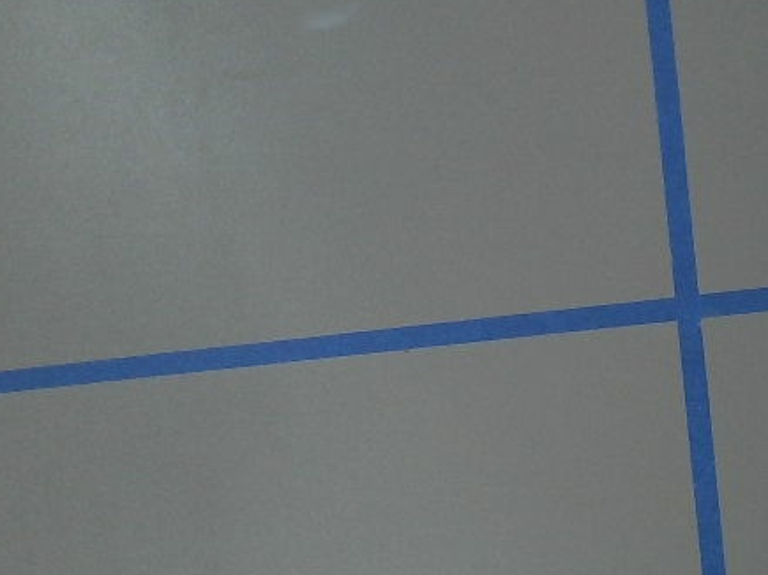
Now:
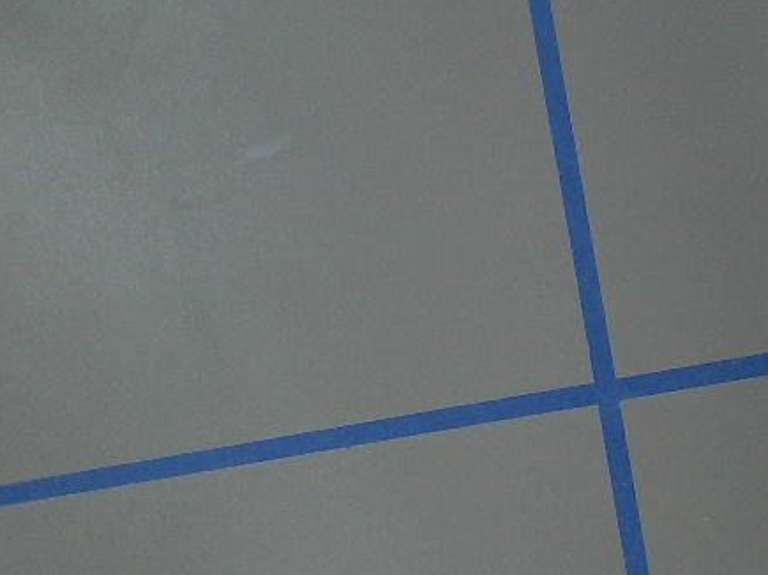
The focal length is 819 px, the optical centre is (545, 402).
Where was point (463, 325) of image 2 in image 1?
[536, 226]
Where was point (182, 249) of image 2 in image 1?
[235, 124]
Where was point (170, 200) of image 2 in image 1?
[223, 69]
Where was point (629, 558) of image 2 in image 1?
[698, 486]
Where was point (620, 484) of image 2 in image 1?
[695, 407]
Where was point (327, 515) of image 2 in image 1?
[378, 422]
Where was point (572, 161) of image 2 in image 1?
[668, 52]
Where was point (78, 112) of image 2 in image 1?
out of view
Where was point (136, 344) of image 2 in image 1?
[181, 226]
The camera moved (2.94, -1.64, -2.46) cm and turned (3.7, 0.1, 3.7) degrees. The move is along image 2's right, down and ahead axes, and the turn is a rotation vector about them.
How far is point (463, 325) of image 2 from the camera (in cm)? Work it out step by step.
Same point in image 1: (536, 226)
Lens distortion: small
With the camera's turn undone = (536, 226) rotated by (-3.7, -0.1, -3.7) degrees = (525, 282)
Shift in x = 525 − 463 = 62 px
Pixels from centre = 525 − 545 = -20 px
Depth = (focal length × move right − pixels from centre × move ahead) / shift = (819 × 2.94 − (-20) × (-2.46)) / 62 = (2407.86 − 49.2) / 62 = 2358.66 / 62 = 38.0 cm
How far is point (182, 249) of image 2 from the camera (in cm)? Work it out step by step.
Same point in image 1: (235, 124)
Lens distortion: small
With the camera's turn undone = (235, 124) rotated by (-3.7, -0.1, -3.7) degrees = (224, 202)
Shift in y = 202 − 249 = -47 px
Pixels from centre = 202 − 402 = -200 px
Depth = (focal length × move down − pixels from centre × move ahead) / shift = (819 × (-1.64) − (-200) × (-2.46)) / (-47) = (-1343.16 − 492) / (-47) = -1835.16 / (-47) = 39.0 cm
